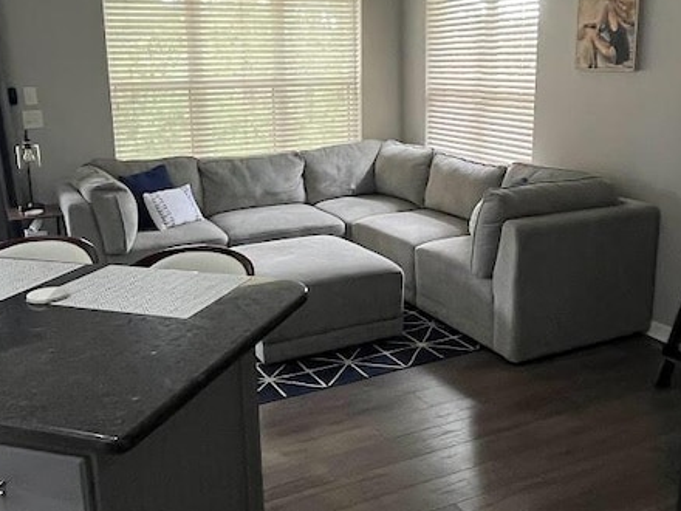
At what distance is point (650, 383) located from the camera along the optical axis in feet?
11.2

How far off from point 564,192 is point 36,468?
3.00m

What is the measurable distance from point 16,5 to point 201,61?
1.30m

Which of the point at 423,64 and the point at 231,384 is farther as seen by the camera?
the point at 423,64

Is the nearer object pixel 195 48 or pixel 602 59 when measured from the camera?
pixel 602 59

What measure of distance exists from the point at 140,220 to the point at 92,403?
3.49 metres

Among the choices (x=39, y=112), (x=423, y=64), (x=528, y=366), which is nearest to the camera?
(x=528, y=366)

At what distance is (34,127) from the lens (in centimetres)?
480

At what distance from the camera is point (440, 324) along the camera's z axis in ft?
13.7

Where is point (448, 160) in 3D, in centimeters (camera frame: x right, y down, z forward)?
(77, -68, 509)

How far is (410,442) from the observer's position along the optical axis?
294 centimetres

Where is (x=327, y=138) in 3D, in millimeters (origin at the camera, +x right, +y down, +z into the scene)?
(-110, -984, 5960)

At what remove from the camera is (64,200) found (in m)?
4.30

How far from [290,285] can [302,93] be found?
410 cm

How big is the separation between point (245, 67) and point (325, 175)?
1050 millimetres

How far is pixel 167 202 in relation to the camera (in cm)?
466

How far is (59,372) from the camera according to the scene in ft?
4.58

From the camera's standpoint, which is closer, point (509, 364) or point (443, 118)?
point (509, 364)

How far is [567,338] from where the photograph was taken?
3.68 m

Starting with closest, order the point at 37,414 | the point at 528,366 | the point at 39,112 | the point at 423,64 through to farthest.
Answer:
the point at 37,414
the point at 528,366
the point at 39,112
the point at 423,64

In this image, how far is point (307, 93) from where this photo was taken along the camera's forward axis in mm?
5762

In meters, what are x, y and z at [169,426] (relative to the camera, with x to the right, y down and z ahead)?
(-0.35, 0.35, 1.48)

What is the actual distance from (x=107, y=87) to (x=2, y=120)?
29.1 inches
